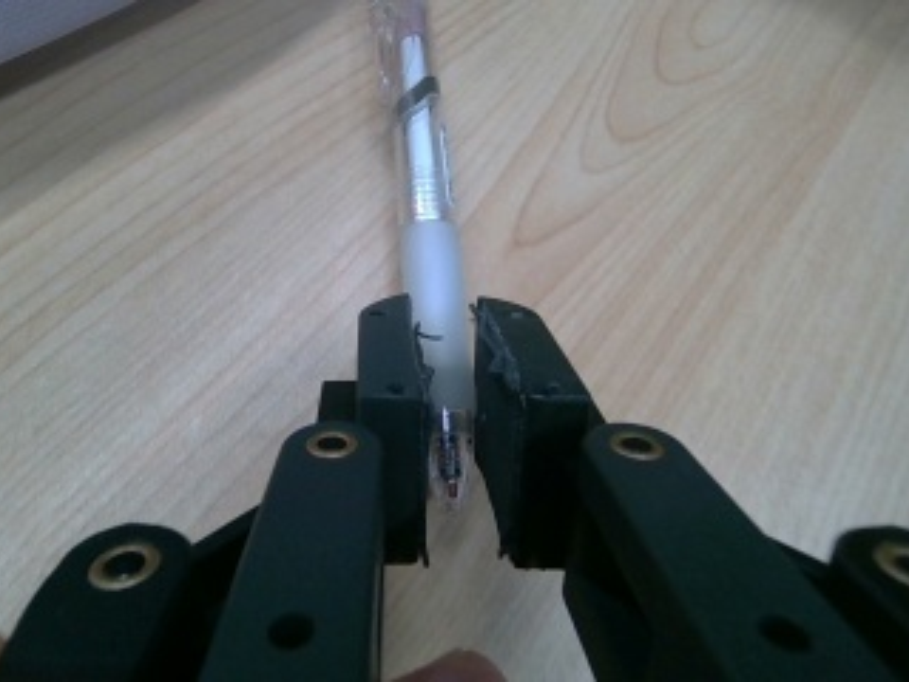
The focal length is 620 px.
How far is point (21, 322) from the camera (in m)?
0.115
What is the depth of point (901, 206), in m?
0.160
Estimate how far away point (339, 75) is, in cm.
15.4
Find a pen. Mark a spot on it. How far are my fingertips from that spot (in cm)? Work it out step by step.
Where the fingertips would meet: at (438, 352), depth ≈ 11.2 cm
Pen: at (430, 268), depth ≈ 10.6 cm
Ahead = object depth - fingertip depth = 10.6 - 11.2 = -0.6 cm
Right of the fingertips ≈ -0.2 cm
Down from the fingertips ≈ -1.4 cm
Distance = sqrt(ahead^2 + right^2 + down^2) = sqrt((-0.6)^2 + (-0.2)^2 + (-1.4)^2) = 1.5 cm
